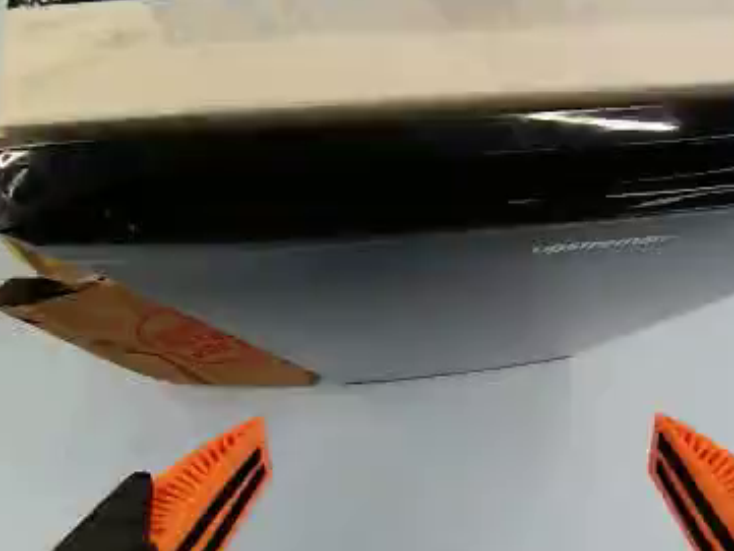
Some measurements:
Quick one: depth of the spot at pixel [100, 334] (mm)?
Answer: 779
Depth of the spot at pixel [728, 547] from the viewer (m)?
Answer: 0.109
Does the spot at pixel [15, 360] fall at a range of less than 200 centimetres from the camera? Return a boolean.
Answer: true
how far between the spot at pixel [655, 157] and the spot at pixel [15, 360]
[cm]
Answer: 115.8
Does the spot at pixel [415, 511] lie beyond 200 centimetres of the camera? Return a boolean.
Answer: false
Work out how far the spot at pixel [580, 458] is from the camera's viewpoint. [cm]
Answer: 86.1
